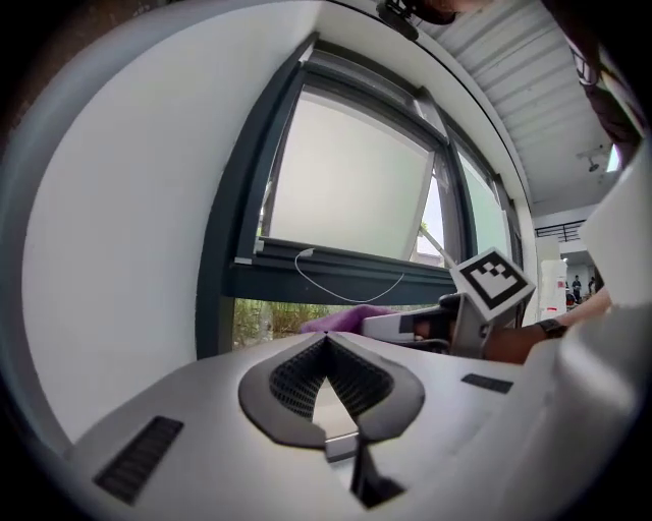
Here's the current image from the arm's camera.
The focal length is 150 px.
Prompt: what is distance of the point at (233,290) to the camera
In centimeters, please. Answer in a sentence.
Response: Measured from the camera, the point at (233,290) is 26.4 cm away.

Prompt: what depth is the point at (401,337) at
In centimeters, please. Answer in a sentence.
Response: The point at (401,337) lies at roughly 14.3 cm from the camera.

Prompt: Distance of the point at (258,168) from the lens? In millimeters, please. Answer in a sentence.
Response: The point at (258,168) has a depth from the camera of 283 mm.

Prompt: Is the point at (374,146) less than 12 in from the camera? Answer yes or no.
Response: No

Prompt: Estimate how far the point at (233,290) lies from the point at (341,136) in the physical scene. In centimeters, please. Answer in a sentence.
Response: A string stretched from the point at (341,136) to the point at (233,290) would measure 70.3 cm.

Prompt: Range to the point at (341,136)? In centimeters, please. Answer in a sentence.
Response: The range from the camera to the point at (341,136) is 56.2 cm.

